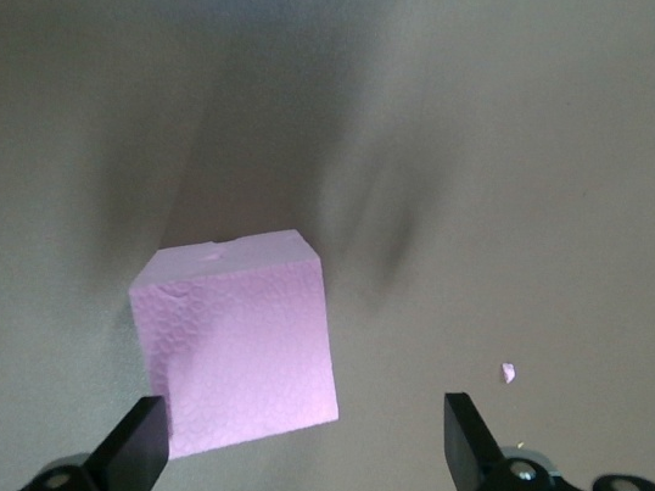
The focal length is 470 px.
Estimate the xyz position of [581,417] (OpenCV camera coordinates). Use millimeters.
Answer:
(145, 98, 267)

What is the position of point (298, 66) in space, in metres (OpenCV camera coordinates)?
(-0.012, -0.076, 0.197)

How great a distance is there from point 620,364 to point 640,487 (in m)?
0.201

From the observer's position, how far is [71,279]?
0.642 feet

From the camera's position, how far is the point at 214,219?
0.666ft

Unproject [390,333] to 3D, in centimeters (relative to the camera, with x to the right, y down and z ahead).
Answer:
(3.1, 4.3, 23.1)

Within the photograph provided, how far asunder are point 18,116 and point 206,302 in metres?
0.110

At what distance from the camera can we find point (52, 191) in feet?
0.616

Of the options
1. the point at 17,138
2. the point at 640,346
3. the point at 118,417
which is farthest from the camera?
the point at 640,346

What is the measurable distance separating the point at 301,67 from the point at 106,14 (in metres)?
0.078

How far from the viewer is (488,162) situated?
22.4cm

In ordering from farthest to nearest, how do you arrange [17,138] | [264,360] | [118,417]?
1. [118,417]
2. [17,138]
3. [264,360]

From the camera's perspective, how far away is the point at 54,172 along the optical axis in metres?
0.186

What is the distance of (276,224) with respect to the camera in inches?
8.23

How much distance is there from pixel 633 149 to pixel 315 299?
0.645 ft

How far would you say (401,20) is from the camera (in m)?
0.202

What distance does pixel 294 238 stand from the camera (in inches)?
7.80

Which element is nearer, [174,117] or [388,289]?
[174,117]

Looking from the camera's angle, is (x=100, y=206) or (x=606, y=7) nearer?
(x=100, y=206)

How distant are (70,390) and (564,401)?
0.822 ft

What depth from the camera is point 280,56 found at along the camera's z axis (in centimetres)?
19.5

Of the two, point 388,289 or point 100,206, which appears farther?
point 388,289

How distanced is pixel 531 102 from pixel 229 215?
15.3 cm
